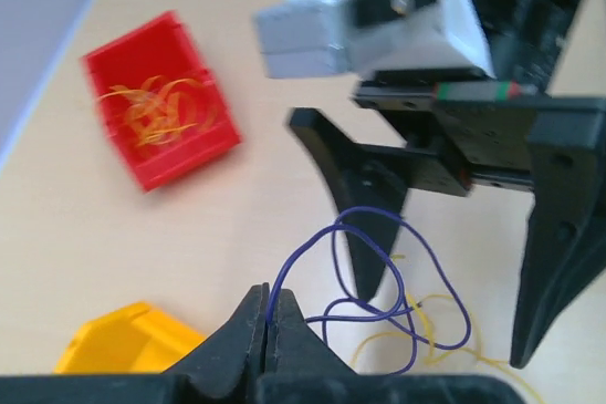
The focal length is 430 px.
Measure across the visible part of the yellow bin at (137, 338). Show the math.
Physical size: about 9.9 cm
Opposite edges: (73, 339), (202, 336)
Size in the image = sqrt((202 - 73)^2 + (339 - 336)^2) = 129 px
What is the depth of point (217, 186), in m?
0.470
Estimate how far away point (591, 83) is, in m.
0.425
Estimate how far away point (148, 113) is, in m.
0.496
